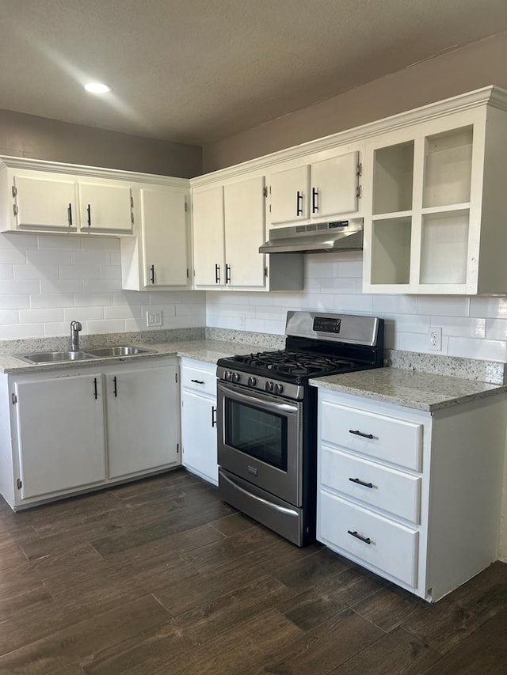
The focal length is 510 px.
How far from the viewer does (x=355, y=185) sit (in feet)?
8.80

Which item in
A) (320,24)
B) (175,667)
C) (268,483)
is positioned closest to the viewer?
(175,667)

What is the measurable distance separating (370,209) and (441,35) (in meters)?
0.85

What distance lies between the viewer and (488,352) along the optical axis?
8.09 feet

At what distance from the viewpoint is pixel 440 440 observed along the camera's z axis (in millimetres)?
2123

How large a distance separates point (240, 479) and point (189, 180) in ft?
7.55

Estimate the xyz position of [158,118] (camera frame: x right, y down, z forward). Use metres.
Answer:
(-0.68, -1.56, 3.61)

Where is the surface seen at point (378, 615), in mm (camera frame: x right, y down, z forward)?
(525, 1171, 2131)

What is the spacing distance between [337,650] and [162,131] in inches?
142

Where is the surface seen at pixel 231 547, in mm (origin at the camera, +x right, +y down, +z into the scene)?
(-115, 1113, 2674)

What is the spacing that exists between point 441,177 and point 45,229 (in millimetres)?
2451

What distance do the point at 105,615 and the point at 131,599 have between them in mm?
135

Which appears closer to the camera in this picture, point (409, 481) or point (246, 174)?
point (409, 481)

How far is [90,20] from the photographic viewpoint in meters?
2.24

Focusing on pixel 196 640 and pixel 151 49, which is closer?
pixel 196 640

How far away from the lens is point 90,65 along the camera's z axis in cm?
270

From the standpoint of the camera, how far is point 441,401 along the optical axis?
209cm

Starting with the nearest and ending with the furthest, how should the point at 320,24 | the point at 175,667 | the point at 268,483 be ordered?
the point at 175,667 → the point at 320,24 → the point at 268,483

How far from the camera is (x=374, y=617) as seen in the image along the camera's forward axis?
6.94 ft

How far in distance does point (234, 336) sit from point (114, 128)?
184 centimetres

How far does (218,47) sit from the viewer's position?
253 cm

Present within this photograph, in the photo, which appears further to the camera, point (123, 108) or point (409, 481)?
point (123, 108)

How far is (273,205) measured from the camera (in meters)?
3.21
